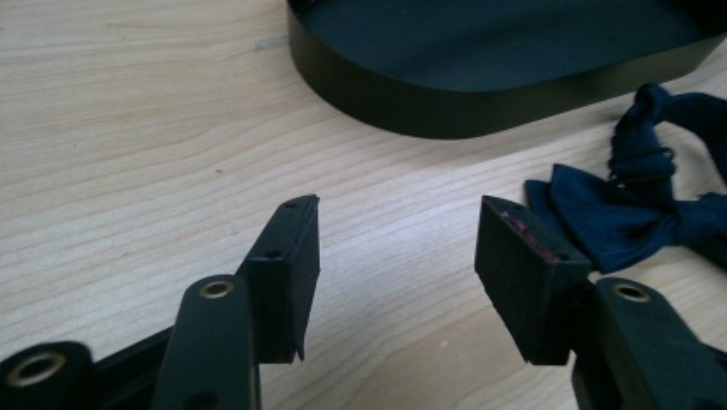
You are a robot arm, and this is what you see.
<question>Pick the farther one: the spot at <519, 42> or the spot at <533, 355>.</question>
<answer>The spot at <519, 42>.</answer>
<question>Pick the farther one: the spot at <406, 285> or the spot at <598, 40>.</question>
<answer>The spot at <598, 40>.</answer>
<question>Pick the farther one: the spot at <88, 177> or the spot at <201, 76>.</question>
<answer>The spot at <201, 76>.</answer>
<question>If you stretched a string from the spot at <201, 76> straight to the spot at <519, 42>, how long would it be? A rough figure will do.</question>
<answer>188 mm.</answer>
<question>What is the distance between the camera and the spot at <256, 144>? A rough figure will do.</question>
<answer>167 mm.</answer>
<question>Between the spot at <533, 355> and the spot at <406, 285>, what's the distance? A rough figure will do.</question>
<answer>65 mm.</answer>
